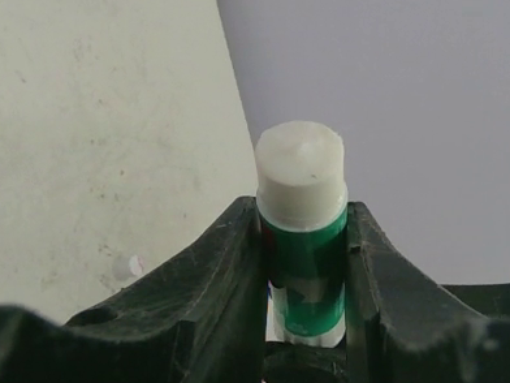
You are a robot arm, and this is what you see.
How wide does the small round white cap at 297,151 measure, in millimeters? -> 17 mm
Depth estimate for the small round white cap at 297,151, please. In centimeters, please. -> 11.1 cm
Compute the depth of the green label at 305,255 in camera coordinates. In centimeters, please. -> 12.4 cm
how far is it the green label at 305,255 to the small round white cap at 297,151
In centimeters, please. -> 2.7 cm
